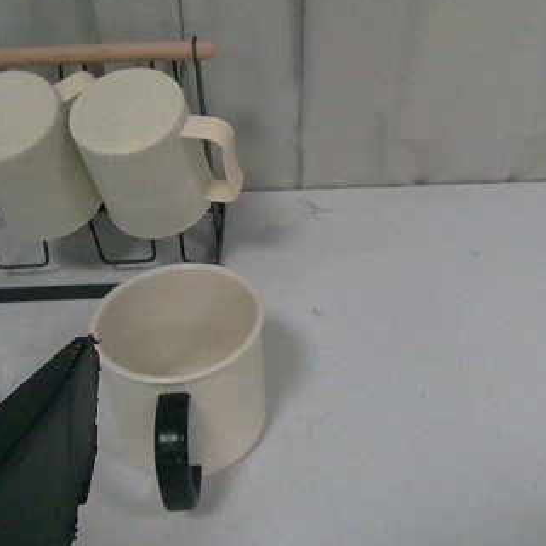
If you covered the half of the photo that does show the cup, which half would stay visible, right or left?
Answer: right
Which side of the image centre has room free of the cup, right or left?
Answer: right
